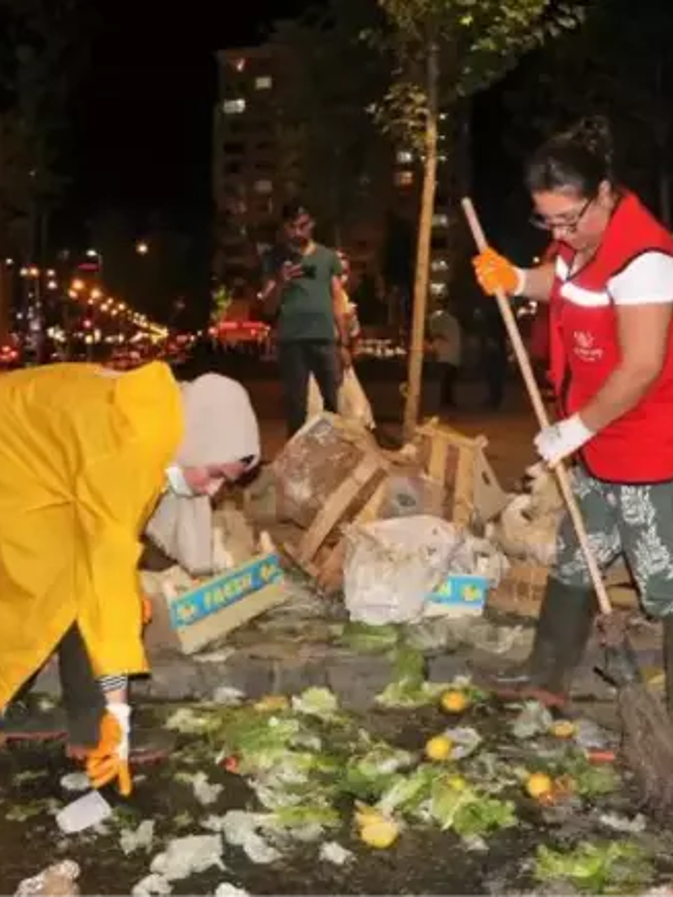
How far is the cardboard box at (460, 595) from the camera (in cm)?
635.9
